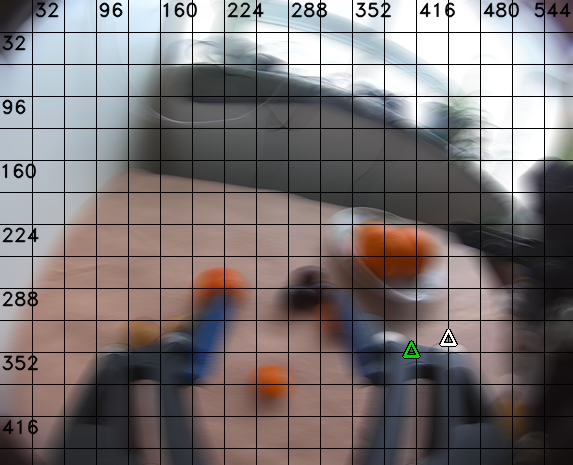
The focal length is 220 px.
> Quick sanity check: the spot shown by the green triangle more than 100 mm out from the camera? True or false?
false
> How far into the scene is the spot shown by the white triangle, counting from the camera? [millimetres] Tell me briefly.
218 mm or so.
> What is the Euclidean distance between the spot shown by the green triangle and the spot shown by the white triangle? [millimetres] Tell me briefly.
Roughly 257 mm.
